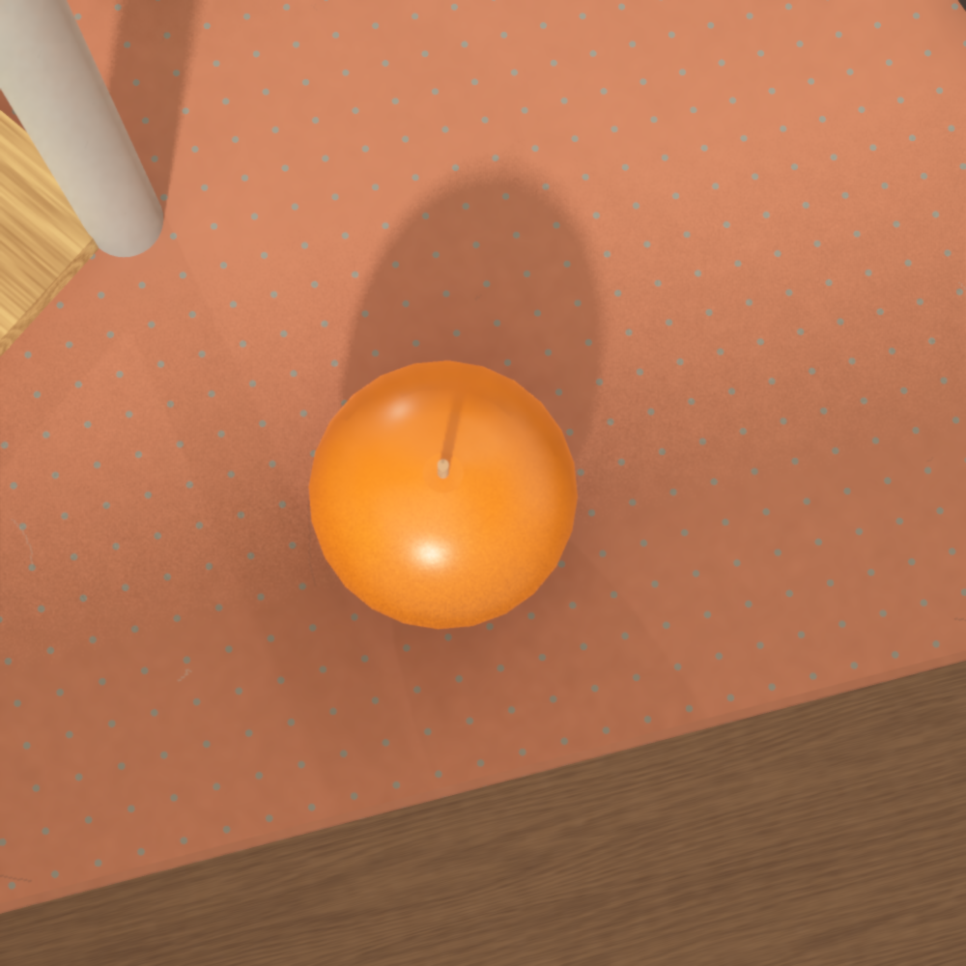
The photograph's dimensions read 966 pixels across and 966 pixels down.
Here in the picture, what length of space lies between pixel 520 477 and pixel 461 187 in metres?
0.103

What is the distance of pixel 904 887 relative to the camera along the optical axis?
4.029 ft

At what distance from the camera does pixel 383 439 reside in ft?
1.488

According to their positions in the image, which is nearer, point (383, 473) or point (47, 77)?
point (47, 77)

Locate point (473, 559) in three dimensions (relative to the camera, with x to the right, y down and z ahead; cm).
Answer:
(-0.2, 1.7, 45.2)

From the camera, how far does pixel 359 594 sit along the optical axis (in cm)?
46.9

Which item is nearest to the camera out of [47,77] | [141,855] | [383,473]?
[47,77]

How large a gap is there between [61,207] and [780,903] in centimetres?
83.8

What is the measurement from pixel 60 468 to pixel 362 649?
0.089 metres

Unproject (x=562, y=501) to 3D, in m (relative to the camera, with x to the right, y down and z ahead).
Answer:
(0.018, 0.004, 0.464)

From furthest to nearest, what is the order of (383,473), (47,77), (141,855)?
(141,855)
(383,473)
(47,77)

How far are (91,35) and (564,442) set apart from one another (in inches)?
6.76

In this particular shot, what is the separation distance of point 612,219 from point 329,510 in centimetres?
11.8

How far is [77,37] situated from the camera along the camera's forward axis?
0.398 m

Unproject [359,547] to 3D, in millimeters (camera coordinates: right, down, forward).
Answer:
(-28, 15, 456)

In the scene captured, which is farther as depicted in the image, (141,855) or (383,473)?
(141,855)

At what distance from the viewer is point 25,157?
0.512m

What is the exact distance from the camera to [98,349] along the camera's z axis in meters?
0.513

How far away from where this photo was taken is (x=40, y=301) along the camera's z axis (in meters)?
0.508

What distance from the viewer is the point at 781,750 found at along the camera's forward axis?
1241 millimetres

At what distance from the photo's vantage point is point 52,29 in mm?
381

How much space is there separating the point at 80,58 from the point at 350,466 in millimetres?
109
